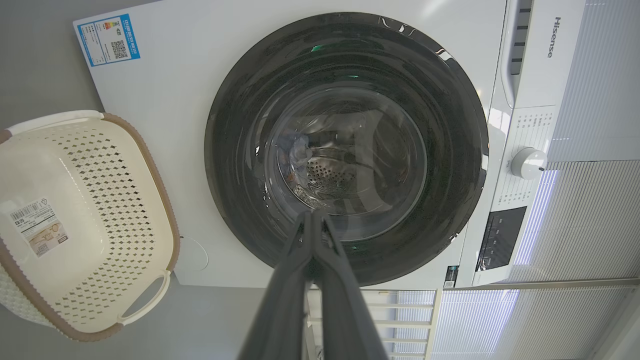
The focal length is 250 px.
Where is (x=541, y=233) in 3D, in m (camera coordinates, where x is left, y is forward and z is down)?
(-1.038, 1.099, 0.276)

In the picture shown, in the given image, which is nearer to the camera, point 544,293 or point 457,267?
point 457,267

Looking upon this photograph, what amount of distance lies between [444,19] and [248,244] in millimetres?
459

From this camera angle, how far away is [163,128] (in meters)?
0.409

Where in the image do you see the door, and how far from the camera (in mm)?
[449,149], 368 mm

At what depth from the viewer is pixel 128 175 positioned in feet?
1.266

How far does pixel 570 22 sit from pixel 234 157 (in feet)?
1.721

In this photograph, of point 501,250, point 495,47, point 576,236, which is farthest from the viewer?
point 576,236

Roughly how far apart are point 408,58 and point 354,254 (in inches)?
13.44

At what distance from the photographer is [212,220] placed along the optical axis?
48.5 centimetres

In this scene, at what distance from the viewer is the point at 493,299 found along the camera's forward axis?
4.200 feet

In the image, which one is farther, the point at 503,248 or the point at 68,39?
the point at 503,248

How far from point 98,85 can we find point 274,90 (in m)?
0.302

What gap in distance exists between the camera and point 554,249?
1.125 m

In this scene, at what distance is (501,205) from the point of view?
437 mm

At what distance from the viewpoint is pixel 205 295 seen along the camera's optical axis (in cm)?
74.1

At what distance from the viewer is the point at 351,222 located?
47.4cm

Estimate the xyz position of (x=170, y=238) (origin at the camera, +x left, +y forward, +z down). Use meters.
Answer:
(0.261, 0.424, 0.114)
